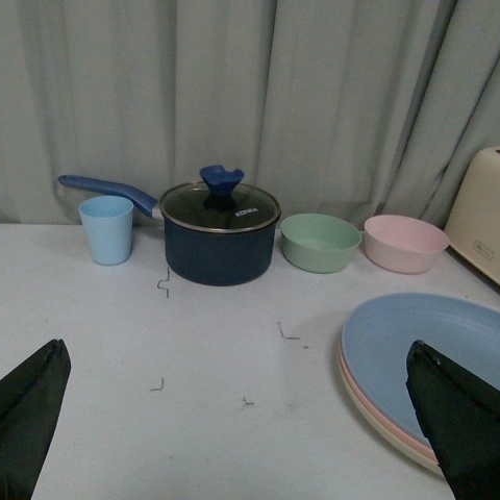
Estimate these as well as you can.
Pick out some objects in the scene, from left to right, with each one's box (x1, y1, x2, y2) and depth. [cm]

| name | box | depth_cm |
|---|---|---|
| dark blue saucepan | [58, 166, 281, 285] | 52.2 |
| blue cup | [79, 196, 133, 266] | 57.1 |
| glass pot lid | [159, 181, 280, 233] | 56.1 |
| green bowl | [280, 214, 361, 274] | 67.9 |
| pink bowl | [364, 215, 449, 274] | 67.9 |

